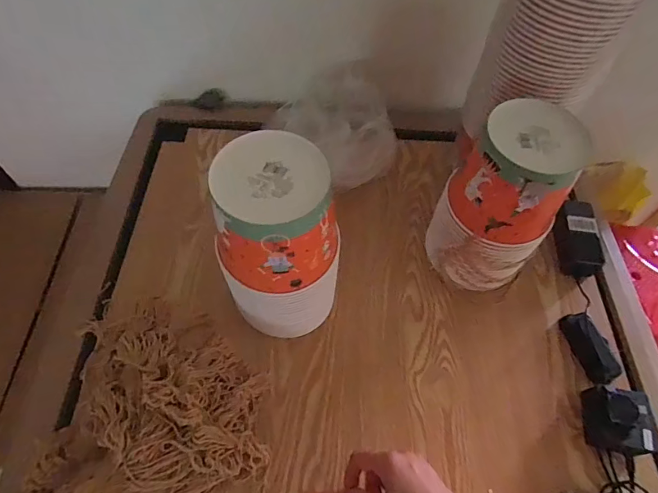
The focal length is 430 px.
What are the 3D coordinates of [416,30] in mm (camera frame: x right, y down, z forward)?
(167, -414, 825)

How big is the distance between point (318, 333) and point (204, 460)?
0.23 meters

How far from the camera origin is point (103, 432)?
52.6 cm

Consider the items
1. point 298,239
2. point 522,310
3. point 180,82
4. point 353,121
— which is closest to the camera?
point 298,239

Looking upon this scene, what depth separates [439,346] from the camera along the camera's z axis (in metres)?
0.66

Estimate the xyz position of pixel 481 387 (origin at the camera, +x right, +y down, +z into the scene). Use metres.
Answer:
(0.227, 0.210, 0.636)

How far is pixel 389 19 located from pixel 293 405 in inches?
28.66

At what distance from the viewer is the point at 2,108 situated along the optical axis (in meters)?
1.03

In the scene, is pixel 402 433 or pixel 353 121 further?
pixel 353 121

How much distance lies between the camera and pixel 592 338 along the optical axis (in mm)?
643

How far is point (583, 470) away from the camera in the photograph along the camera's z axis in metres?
0.57

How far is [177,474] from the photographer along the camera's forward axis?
20.44 inches

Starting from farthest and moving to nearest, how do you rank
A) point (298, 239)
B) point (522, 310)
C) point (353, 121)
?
point (353, 121), point (522, 310), point (298, 239)

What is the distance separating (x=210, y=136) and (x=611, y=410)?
0.81 metres

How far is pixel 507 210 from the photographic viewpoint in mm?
551

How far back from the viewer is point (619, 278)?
2.442ft

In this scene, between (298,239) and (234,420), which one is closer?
(298,239)

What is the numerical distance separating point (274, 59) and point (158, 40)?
276 millimetres

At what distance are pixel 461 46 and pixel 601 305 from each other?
1.692 feet

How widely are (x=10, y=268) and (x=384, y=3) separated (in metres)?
1.05

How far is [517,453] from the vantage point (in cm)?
59.0

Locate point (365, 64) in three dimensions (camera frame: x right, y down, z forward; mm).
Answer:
(76, -375, 891)

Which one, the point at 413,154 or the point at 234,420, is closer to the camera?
the point at 234,420
